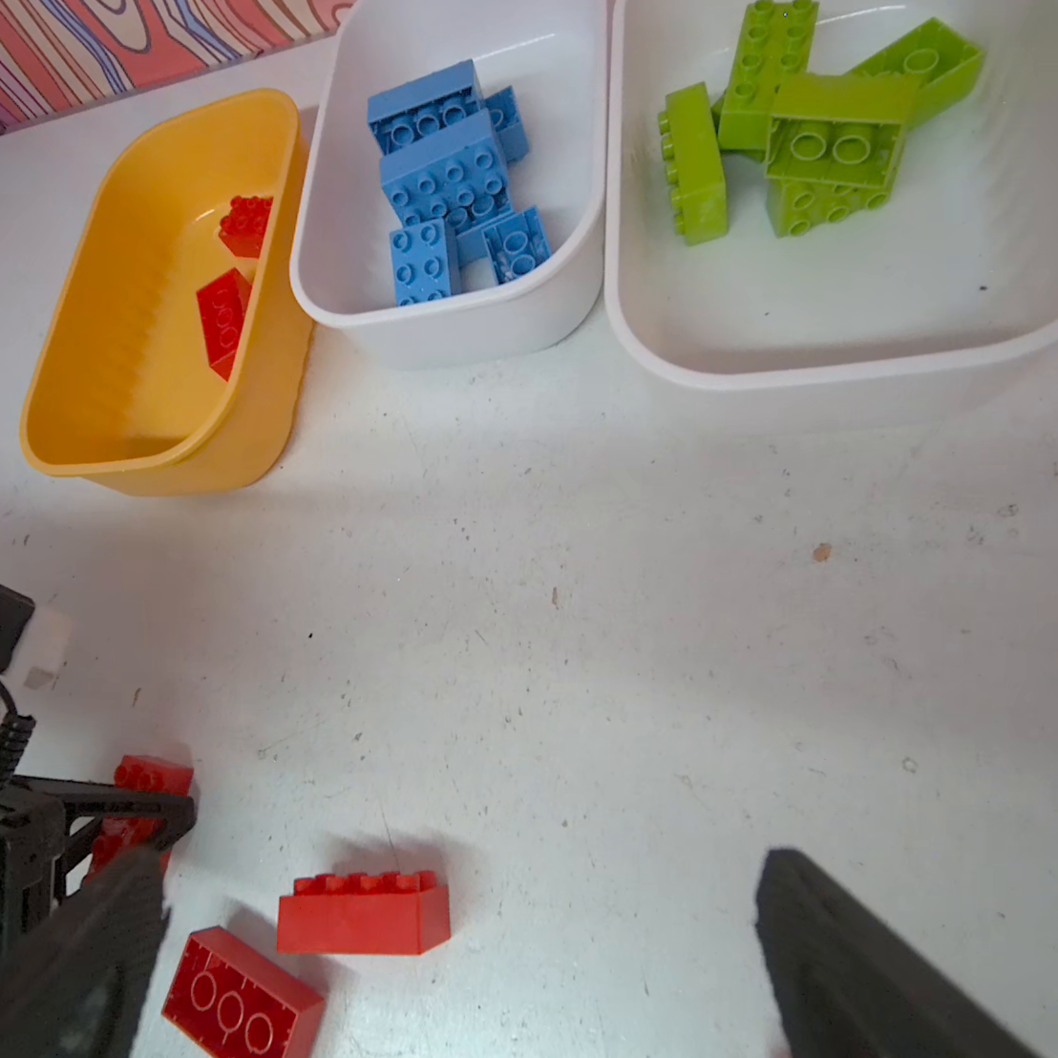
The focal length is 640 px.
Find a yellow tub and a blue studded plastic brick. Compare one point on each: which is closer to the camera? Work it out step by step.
Yellow tub: at (135, 420), depth ≈ 44.2 cm
Blue studded plastic brick: at (440, 98), depth ≈ 36.0 cm
Depths: 36.0 < 44.2
Closer: blue studded plastic brick
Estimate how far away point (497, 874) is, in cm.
26.5
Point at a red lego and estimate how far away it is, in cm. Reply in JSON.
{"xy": [236, 1005], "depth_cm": 26.7}
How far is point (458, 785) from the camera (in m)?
0.282
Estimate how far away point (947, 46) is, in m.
0.284
